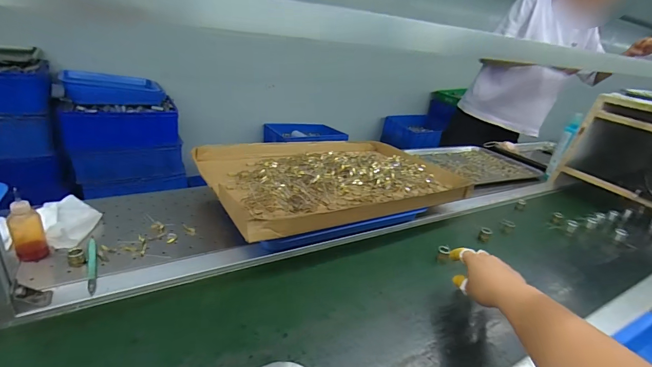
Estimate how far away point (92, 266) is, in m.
0.478
